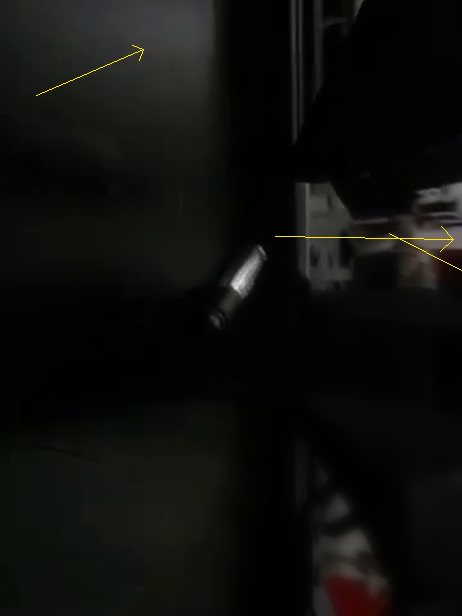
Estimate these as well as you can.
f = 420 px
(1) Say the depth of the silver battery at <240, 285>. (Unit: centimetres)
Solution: 13.3
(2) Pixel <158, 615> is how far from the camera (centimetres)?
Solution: 9.2
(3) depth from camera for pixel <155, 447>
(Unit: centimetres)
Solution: 9.3
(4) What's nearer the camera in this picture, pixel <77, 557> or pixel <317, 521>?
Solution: pixel <77, 557>
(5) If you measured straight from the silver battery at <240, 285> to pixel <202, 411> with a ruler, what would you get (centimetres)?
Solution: 4.2
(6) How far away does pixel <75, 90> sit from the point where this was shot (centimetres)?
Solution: 7.2
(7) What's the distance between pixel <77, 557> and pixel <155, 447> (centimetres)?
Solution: 2.8
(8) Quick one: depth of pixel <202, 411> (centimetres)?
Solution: 11.4
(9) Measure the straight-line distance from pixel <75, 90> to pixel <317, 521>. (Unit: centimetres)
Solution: 17.6
